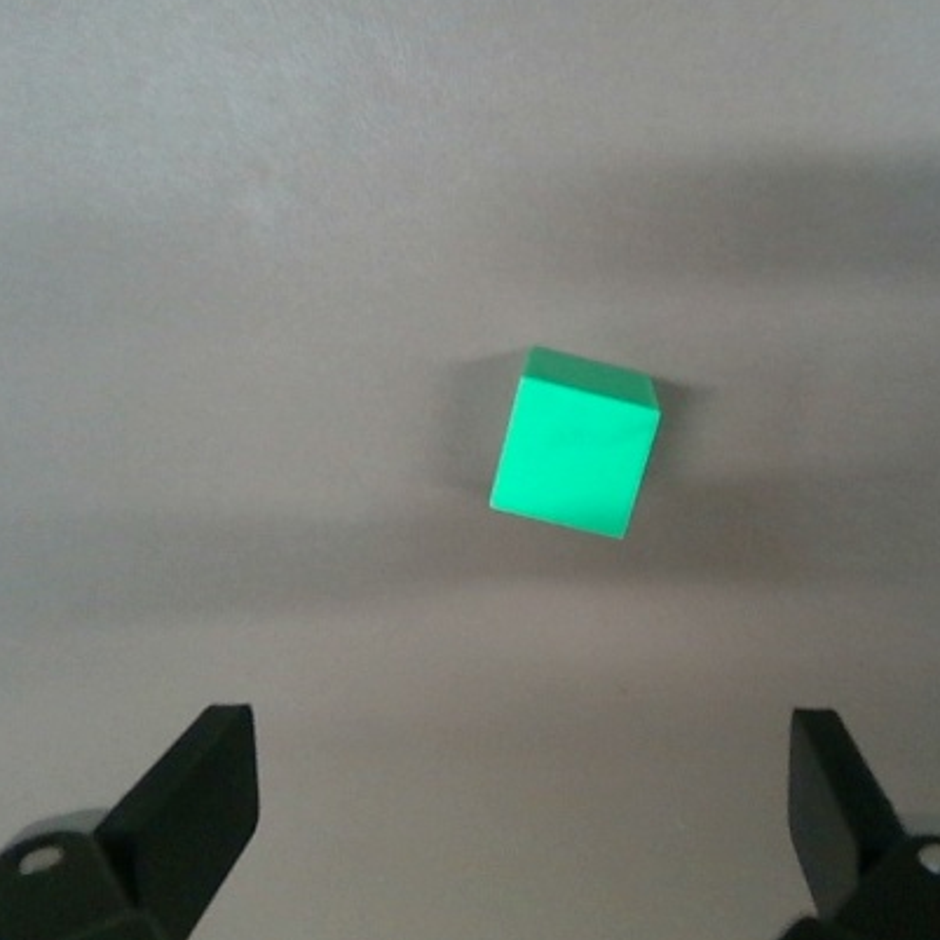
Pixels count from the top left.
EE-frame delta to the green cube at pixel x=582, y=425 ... right: 0.010 meters / up: 0.057 meters / forward: 0.054 meters
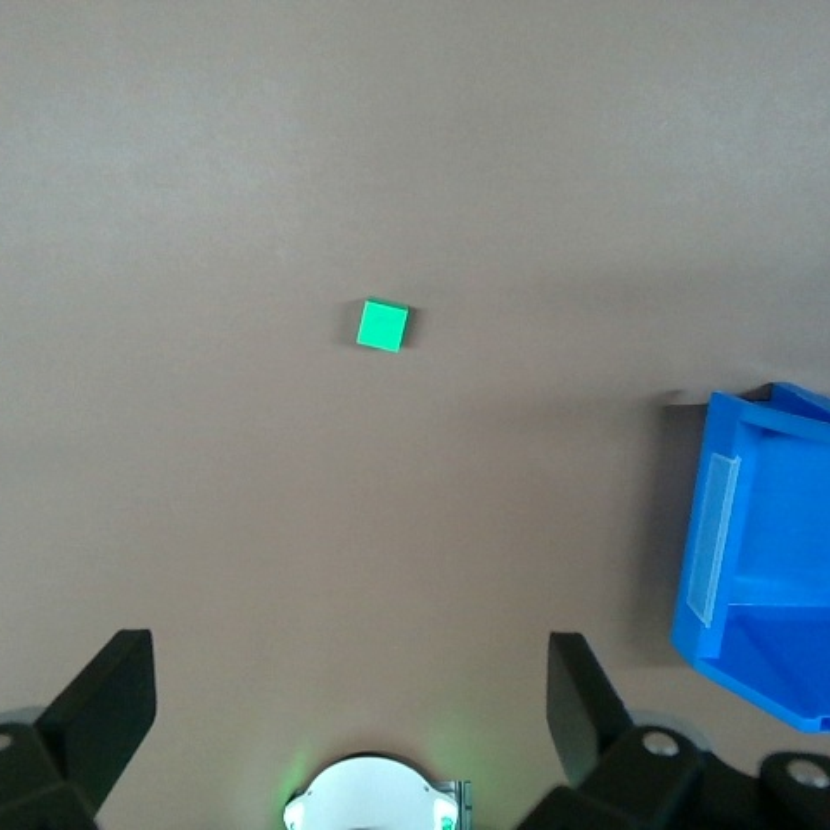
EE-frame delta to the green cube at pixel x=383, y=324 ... right: 0.000 meters / up: 0.108 meters / forward: 0.395 meters
